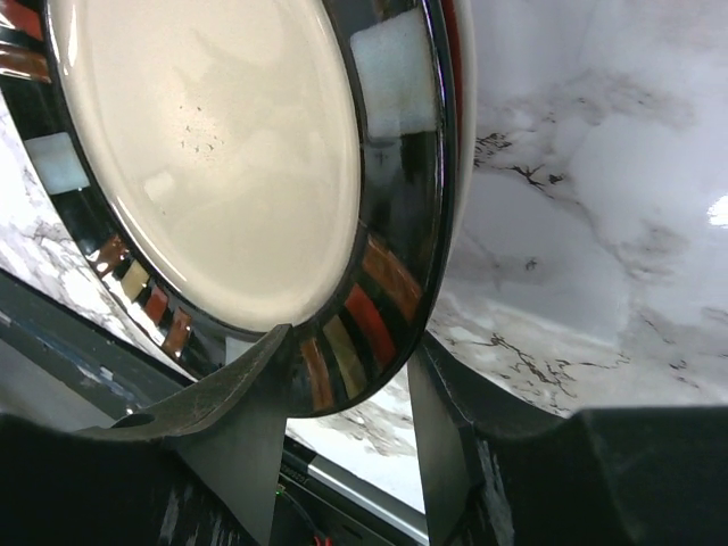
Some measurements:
<question>Give me the range from the camera to the plate located at x=362, y=125. Give it in cm. Tell me briefly.</question>
<answer>The depth of the plate located at x=362, y=125 is 10.9 cm.</answer>
<question>how much left or right till im lined up with the plate located at x=362, y=125
Give it in cm. Answer in a sentence.</question>
<answer>Seen from the wrist camera, the plate located at x=362, y=125 is offset from the fingertips by 0.5 cm to the right.</answer>
